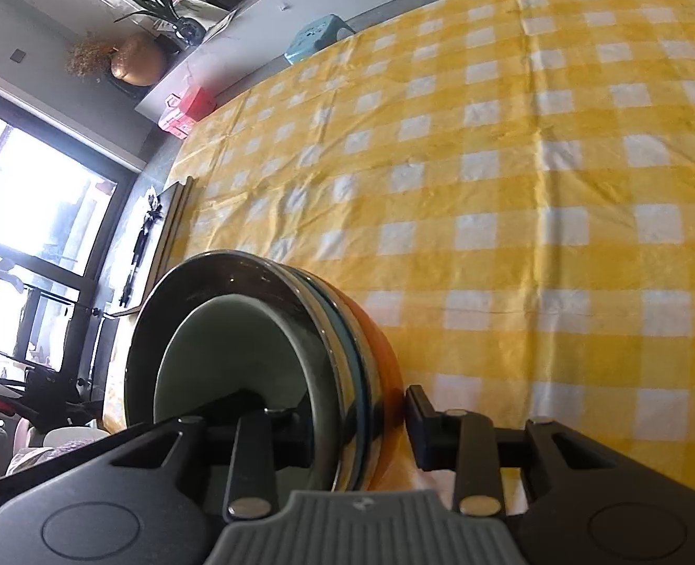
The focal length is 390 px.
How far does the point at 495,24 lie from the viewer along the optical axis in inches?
12.33

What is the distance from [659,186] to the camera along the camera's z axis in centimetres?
18.1

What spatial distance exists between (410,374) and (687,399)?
0.172 m

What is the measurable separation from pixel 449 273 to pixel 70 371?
7.584ft

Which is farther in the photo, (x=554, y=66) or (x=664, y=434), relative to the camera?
(x=554, y=66)

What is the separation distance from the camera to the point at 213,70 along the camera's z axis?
5.594ft

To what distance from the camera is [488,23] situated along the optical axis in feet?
1.049

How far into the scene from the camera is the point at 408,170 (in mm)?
309

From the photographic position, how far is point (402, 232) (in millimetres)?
289

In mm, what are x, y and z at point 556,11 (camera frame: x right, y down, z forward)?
(198, -269, 273)

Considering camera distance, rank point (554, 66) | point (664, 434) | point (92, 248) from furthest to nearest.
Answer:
point (92, 248) → point (554, 66) → point (664, 434)

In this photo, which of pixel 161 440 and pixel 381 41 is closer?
pixel 161 440

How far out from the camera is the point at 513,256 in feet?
0.755

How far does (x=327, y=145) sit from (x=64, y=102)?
2389 millimetres

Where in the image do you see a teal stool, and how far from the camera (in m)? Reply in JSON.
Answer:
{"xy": [320, 35], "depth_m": 1.114}

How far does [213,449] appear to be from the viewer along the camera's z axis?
0.086 meters

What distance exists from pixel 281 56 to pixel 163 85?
0.783 meters

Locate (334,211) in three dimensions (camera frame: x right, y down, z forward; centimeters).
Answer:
(-1.2, -6.3, 34.4)
